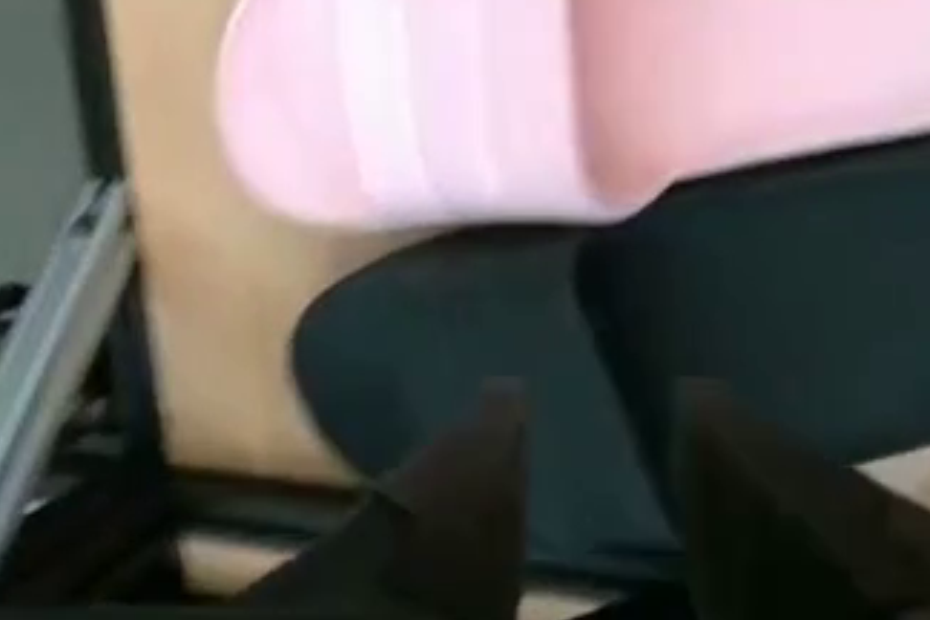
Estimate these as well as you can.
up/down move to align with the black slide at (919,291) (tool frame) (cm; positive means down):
3
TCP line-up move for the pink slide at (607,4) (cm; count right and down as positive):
[1, -3]
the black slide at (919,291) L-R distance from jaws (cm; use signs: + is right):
9
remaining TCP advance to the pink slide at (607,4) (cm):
12
